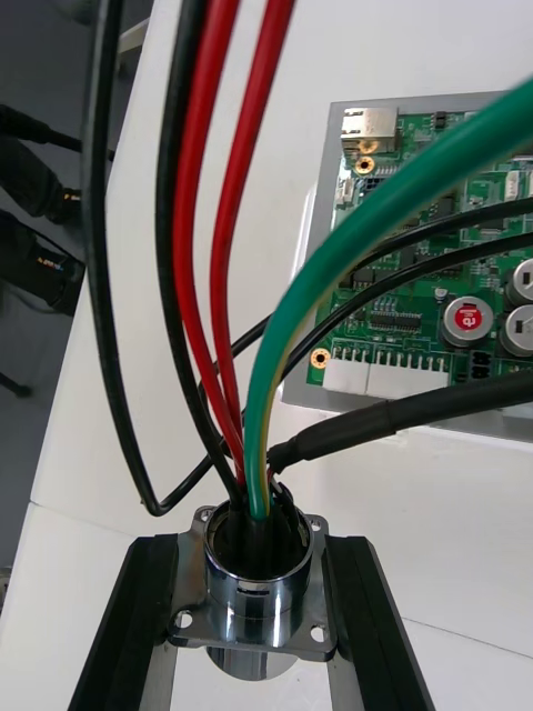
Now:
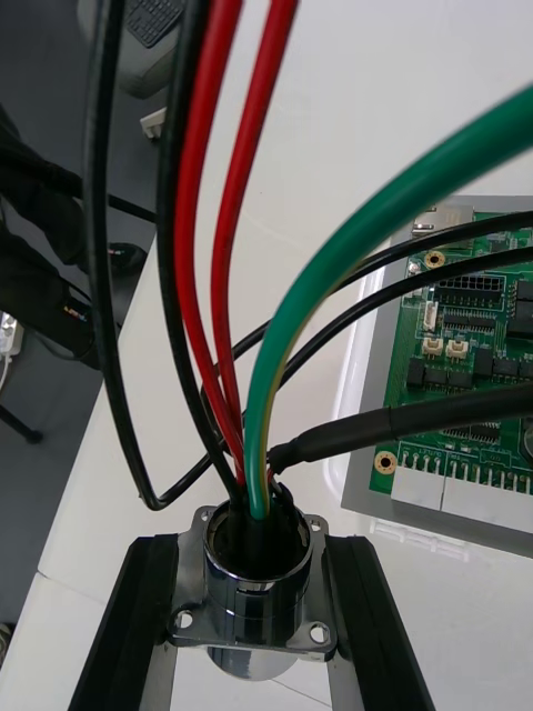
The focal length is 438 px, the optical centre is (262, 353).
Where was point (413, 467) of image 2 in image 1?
[342, 358]
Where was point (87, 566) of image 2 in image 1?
[74, 492]
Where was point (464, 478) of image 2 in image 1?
[387, 363]
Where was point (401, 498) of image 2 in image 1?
[331, 387]
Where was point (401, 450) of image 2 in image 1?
[334, 346]
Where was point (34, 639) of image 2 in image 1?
[34, 558]
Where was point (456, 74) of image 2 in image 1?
out of view
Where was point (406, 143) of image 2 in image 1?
[358, 55]
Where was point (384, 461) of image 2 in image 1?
[319, 357]
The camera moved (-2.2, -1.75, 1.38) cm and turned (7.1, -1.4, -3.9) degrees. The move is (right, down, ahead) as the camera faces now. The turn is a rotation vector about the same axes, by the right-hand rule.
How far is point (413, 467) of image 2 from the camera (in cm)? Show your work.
Match in image 1: (342, 358)
Lens distortion: small
Corrected for the turn = (342, 358) rotated by (-7.1, 1.4, 3.9) degrees = (352, 419)
Shift in x = 352 - 413 = -61 px
Pixels from centre = 352 - 262 = 90 px
Depth = (focal length * move right - pixels from centre * move ahead) / shift = (438 * (-2.2) - 90 * 1.38) / (-61) = (-963.6 - 124.2) / (-61) = -1087.8 / (-61) = 17.8 cm
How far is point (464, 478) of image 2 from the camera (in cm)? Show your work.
Match in image 1: (387, 363)
Lens distortion: small
Corrected for the turn = (387, 363) rotated by (-7.1, 1.4, 3.9) degrees = (397, 427)
Shift in x = 397 - 464 = -67 px
Pixels from centre = 397 - 262 = 135 px
Depth = (focal length * move right - pixels from centre * move ahead) / shift = (438 * (-2.2) - 135 * 1.38) / (-67) = (-963.6 - 186.3) / (-67) = -1149.9 / (-67) = 17.2 cm
